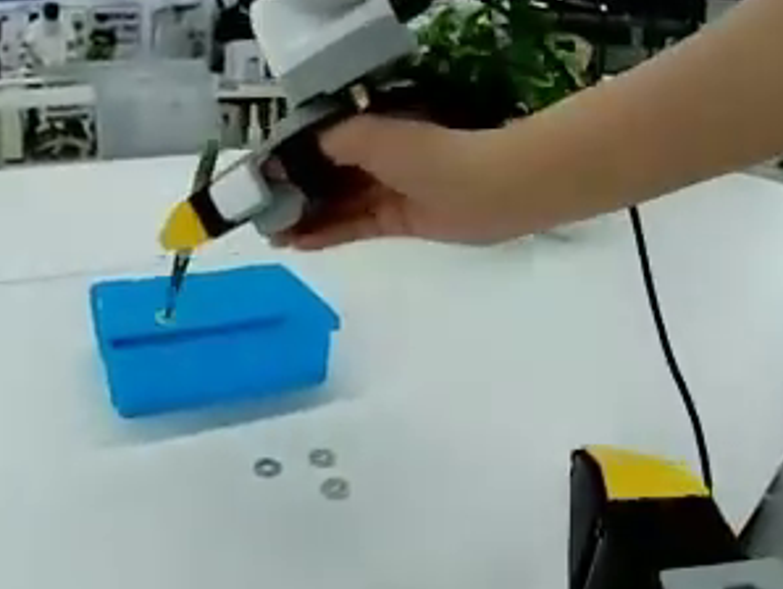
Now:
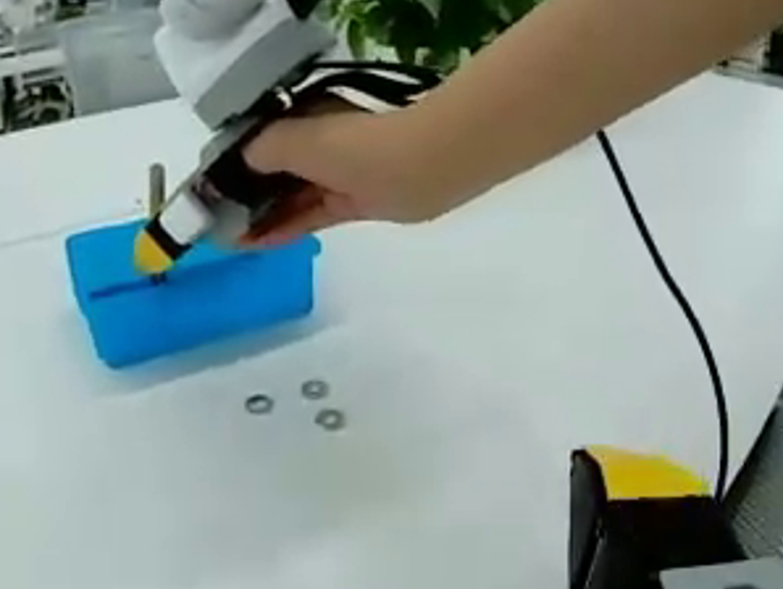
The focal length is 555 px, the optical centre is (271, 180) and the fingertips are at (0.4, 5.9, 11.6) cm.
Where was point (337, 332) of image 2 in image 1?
[349, 404]
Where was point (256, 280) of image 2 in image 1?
[274, 344]
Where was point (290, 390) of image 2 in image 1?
[298, 456]
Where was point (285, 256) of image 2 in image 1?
[305, 324]
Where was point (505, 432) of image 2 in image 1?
[506, 508]
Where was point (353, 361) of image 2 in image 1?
[363, 433]
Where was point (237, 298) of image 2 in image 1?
[254, 361]
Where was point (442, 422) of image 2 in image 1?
[447, 497]
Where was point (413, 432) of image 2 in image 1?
[418, 506]
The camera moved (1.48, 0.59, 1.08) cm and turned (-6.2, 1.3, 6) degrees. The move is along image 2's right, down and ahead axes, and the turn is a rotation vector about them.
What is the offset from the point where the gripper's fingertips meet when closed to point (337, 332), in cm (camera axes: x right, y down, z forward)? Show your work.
Same point in image 1: (349, 404)
Lens distortion: too large to triangulate
Estimated depth: about 36.3 cm
Right of the camera: about 4.5 cm
Down from the camera: about 10.3 cm
From the fingertips = (right, down, depth) - fingertips = (4.5, 10.3, 36.3) - (0.4, 5.9, 11.6) = (4.1, 4.4, 24.7) cm
Is that point where the fingertips would close? no
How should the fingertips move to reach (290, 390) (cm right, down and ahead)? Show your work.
Same point in image 1: (298, 456)
Lens distortion: too large to triangulate
Estimated depth: about 31.2 cm
Right of the camera: about 1.1 cm
Down from the camera: about 12.4 cm
From the fingertips = (right, down, depth) - fingertips = (1.1, 12.4, 31.2) - (0.4, 5.9, 11.6) = (0.7, 6.5, 19.6) cm
Is that point where the fingertips would close? no
